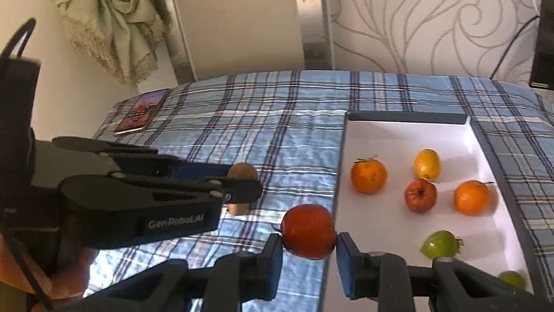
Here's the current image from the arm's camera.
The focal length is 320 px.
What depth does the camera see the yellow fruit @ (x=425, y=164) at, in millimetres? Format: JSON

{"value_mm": 326}

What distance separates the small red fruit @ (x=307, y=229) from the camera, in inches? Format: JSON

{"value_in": 5.4}

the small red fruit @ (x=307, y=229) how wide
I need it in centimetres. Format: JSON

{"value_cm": 2.4}

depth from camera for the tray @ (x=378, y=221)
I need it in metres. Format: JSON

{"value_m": 0.302}

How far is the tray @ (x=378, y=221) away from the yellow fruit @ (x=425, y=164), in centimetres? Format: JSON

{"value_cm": 8.5}

